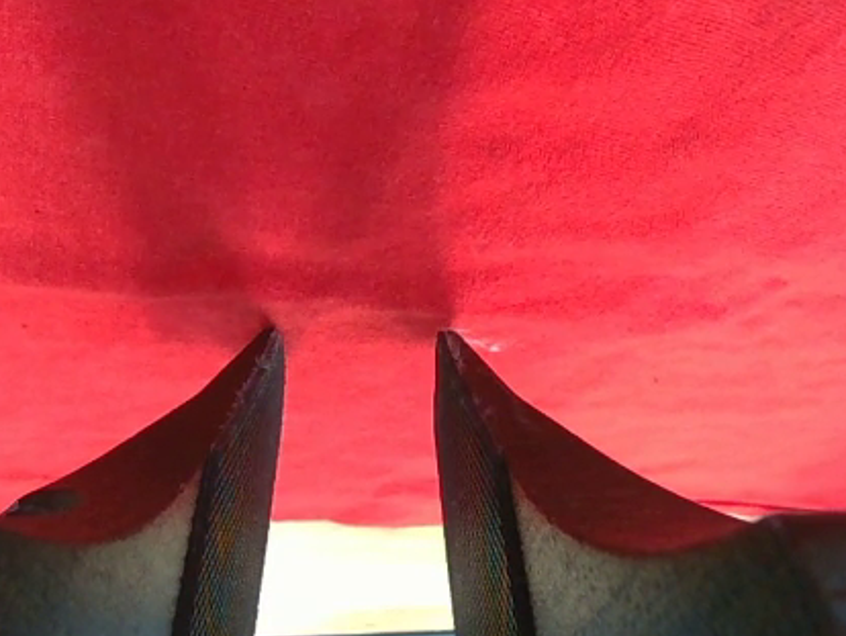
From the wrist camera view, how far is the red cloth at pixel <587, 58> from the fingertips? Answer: Roughly 7.3 centimeters.
